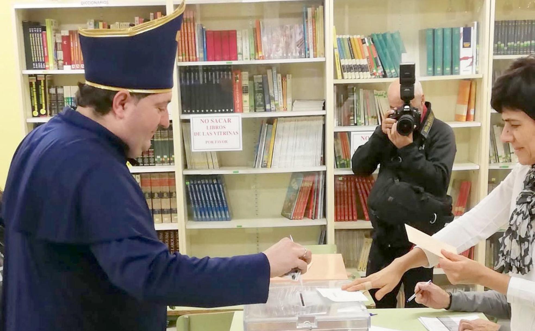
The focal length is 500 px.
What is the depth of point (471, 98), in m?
3.291
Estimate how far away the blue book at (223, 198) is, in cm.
341.6
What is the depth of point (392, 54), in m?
3.211
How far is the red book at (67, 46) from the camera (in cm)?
325.4
